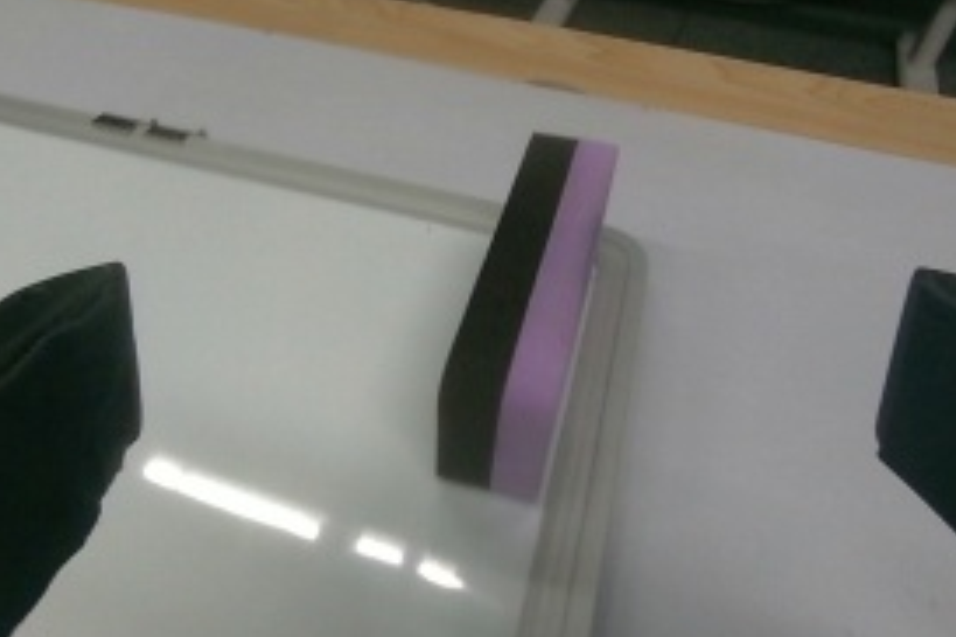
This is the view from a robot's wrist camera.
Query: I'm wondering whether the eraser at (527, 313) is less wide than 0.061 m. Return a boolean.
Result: True
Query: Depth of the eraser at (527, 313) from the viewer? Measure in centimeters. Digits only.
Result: 19.2
